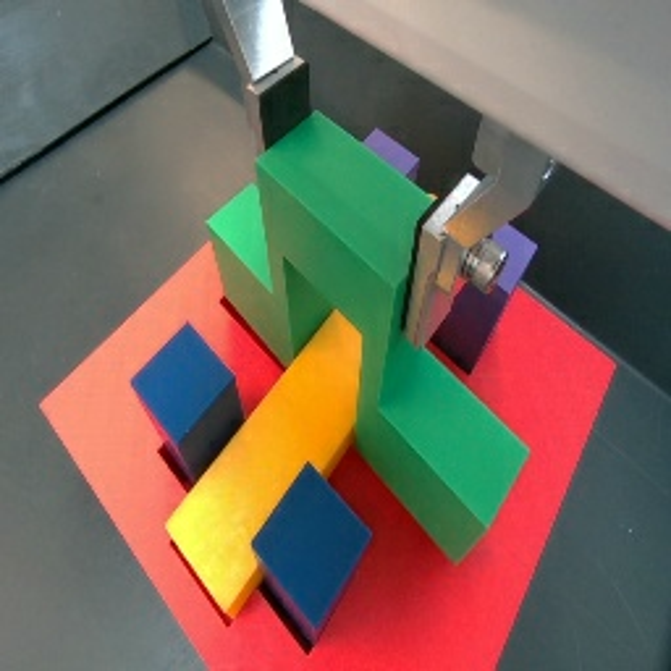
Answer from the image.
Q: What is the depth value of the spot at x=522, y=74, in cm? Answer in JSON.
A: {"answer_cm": 6.6}
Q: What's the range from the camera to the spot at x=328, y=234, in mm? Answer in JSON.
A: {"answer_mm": 129}
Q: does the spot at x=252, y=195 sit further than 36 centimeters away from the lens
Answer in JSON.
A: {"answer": false}
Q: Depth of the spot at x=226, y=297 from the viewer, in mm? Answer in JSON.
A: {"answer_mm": 253}
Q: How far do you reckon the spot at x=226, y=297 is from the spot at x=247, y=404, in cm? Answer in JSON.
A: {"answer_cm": 6.0}
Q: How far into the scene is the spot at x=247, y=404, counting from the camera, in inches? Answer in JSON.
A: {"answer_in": 8.6}
